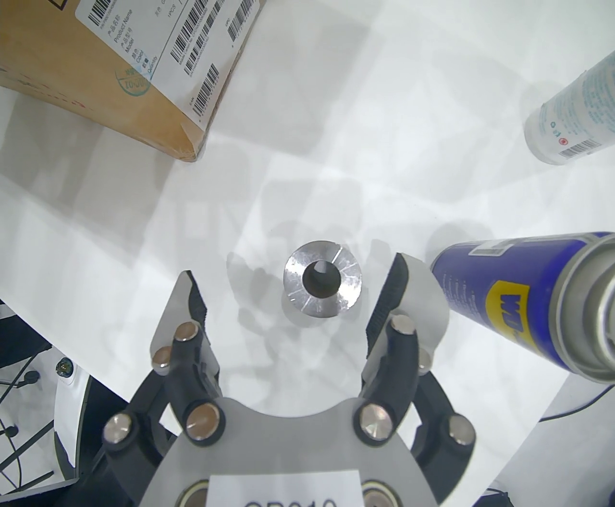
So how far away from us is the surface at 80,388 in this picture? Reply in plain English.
Along the camera's viewing axis, the surface at 80,388 is 51.1 centimeters out.
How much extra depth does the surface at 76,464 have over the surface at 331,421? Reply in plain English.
Behind the surface at 331,421, at a greater camera distance, sits the surface at 76,464, by 47.3 centimeters.
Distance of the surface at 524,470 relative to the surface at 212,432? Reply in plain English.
The distance separating the surface at 212,432 and the surface at 524,470 is roughly 118.9 centimeters.
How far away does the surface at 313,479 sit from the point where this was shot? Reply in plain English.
The z-distance from the camera to the surface at 313,479 is 5.3 centimeters.
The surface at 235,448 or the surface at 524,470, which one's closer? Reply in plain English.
In this photo, of the surface at 524,470 and the surface at 235,448, the one closer to the camera is the surface at 235,448.
